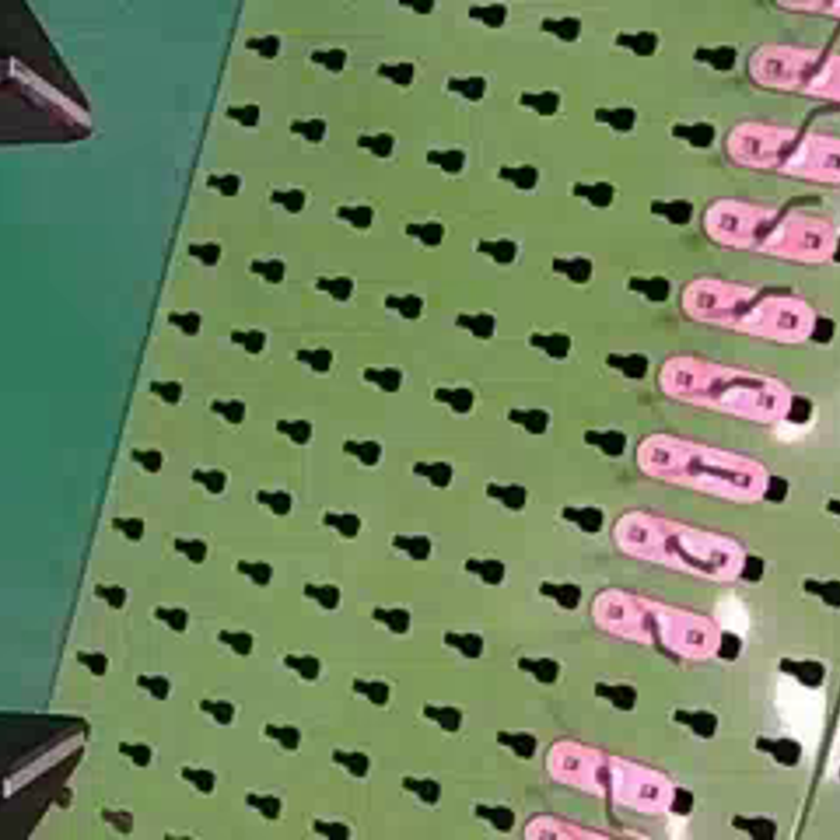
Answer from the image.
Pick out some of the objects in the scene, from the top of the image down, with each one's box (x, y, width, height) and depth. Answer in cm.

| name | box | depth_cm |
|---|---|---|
| pink plastic hook | [704, 200, 132, 66] | 48.8 |
| pink plastic hook | [682, 276, 137, 67] | 48.8 |
| pink plastic hook | [658, 357, 150, 70] | 49.3 |
| pink plastic hook | [637, 434, 147, 70] | 49.4 |
| pink plastic hook | [612, 511, 137, 73] | 48.7 |
| pink plastic hook | [592, 588, 132, 74] | 49.5 |
| pink plastic hook | [546, 738, 130, 78] | 50.0 |

